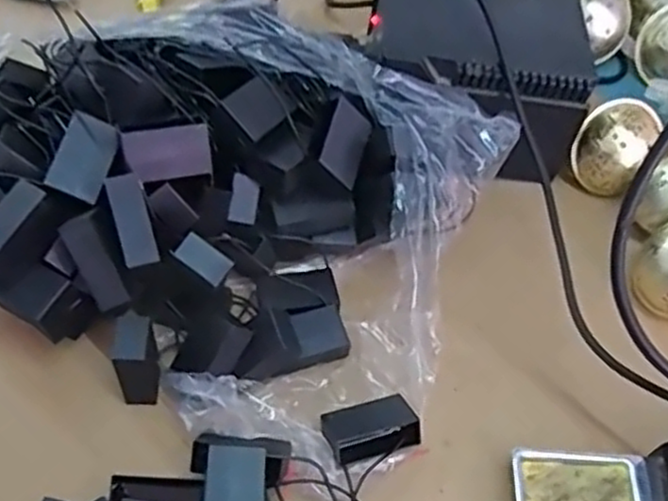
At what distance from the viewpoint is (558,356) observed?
0.51 meters

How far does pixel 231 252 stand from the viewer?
440 mm

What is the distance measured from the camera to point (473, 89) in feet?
1.57

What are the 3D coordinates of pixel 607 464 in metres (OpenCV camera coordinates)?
(0.148, 0.118, 0.377)

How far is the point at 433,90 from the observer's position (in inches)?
18.66

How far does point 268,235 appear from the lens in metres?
0.44

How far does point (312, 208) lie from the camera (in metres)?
0.44

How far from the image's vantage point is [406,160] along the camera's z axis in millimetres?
435

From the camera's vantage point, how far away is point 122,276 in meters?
0.38

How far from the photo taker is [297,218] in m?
0.44

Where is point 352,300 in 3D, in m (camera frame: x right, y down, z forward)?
(0.011, 0.035, 0.457)

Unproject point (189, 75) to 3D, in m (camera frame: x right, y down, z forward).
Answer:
(-0.086, -0.097, 0.443)

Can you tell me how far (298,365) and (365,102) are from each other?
0.17 m
